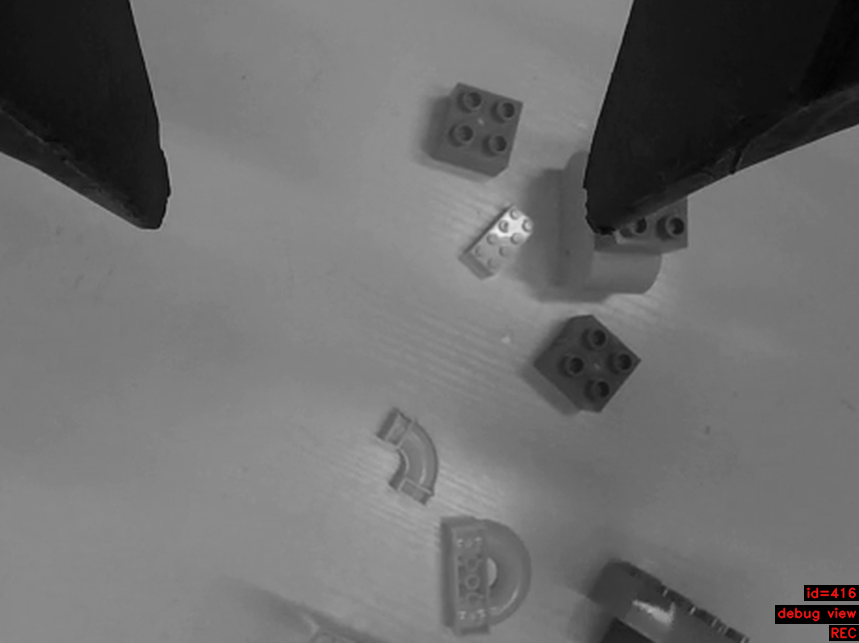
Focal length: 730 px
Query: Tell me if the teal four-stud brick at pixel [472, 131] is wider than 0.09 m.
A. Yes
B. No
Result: B.
